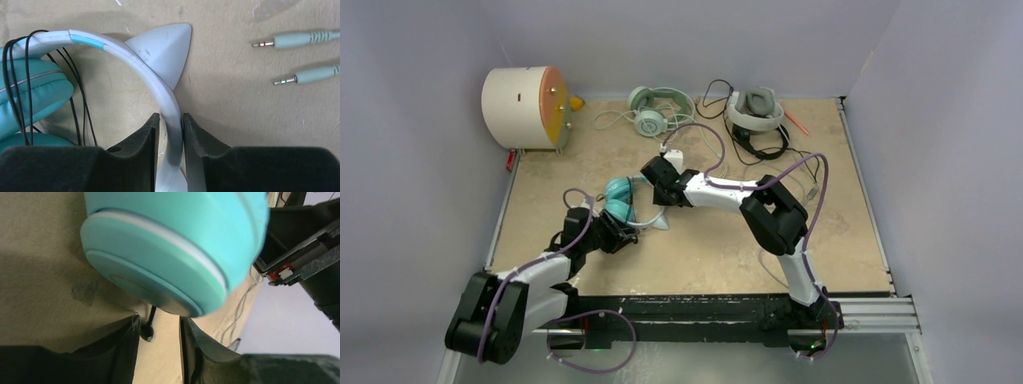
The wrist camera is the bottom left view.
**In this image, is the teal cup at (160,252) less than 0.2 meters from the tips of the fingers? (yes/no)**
yes

